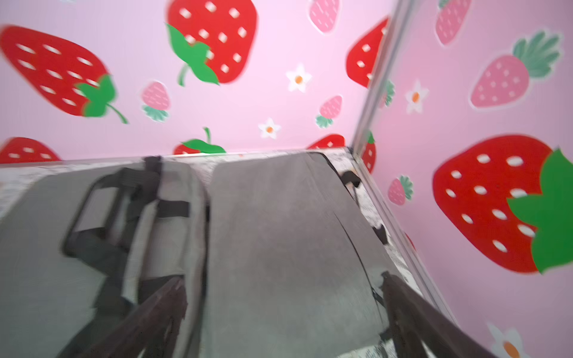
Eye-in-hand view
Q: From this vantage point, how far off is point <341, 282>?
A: 286 millimeters.
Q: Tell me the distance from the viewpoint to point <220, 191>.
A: About 414 millimeters.
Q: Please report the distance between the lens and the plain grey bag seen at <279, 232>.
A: Close to 348 millimeters.
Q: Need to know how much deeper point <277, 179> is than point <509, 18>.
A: About 191 millimeters.
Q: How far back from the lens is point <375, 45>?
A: Maybe 460 millimeters.
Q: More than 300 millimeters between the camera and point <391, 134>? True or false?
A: True.
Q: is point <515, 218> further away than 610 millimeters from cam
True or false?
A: False.
